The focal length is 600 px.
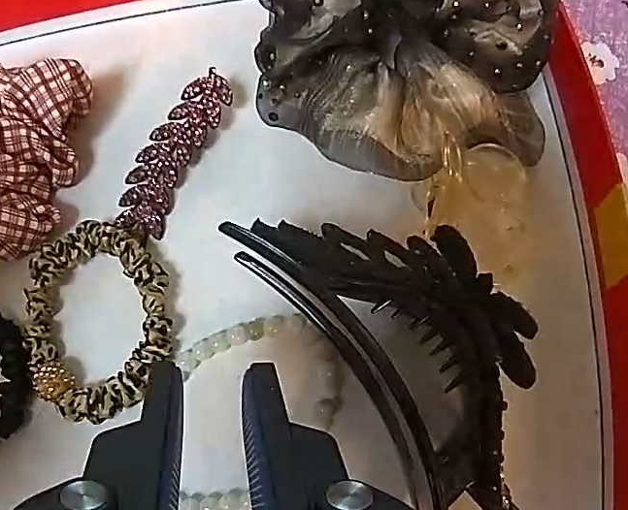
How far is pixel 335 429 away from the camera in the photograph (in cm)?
16.2

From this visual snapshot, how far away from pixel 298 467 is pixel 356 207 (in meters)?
0.106

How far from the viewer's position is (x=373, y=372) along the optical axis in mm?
140

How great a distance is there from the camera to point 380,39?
0.165m

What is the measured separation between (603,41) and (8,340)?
24.2cm

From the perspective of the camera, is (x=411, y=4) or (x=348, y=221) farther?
(x=348, y=221)

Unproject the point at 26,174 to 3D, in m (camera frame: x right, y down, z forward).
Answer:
(-0.097, -0.027, 0.184)

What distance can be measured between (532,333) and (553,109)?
9.1 centimetres

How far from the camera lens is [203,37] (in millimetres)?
217

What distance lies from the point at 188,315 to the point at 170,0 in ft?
0.435

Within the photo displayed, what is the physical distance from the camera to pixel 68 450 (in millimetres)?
169

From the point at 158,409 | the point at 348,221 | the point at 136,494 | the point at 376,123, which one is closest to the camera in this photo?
the point at 136,494

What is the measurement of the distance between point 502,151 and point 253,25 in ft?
0.351

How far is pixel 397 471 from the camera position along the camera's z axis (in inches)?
6.11

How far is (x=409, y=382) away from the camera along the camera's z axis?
0.529ft

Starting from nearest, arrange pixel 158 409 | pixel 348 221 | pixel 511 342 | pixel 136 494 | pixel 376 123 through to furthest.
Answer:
1. pixel 136 494
2. pixel 158 409
3. pixel 511 342
4. pixel 376 123
5. pixel 348 221

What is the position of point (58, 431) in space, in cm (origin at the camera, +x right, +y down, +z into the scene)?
(-7.9, 5.8, 17.2)

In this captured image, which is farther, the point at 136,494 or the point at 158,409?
the point at 158,409

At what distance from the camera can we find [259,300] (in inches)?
6.99

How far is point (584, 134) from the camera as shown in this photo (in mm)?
169

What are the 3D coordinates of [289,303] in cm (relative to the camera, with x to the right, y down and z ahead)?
(-0.7, 1.4, 17.5)

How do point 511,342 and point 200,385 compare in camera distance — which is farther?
point 200,385

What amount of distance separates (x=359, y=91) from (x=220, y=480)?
117 millimetres
